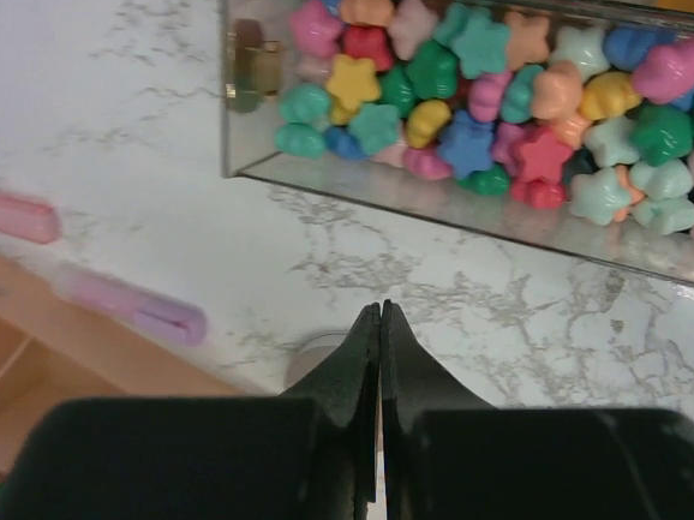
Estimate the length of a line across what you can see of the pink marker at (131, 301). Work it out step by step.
Actual span ≈ 2.4 cm
Edge pixels: (125, 321), (137, 287)
Span in the image = √((137 - 125)² + (321 - 287)²) = 36 px
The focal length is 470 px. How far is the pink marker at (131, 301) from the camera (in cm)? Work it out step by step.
Depth = focal length · actual span / span in the image = 470 · 2.4 / 36 = 31.3 cm
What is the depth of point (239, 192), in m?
0.27
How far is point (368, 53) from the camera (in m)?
0.20
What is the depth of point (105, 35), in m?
0.26
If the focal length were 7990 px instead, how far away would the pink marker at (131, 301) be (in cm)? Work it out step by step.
Depth = focal length · actual span / span in the image = 7990 · 2.4 / 36 = 532.7 cm
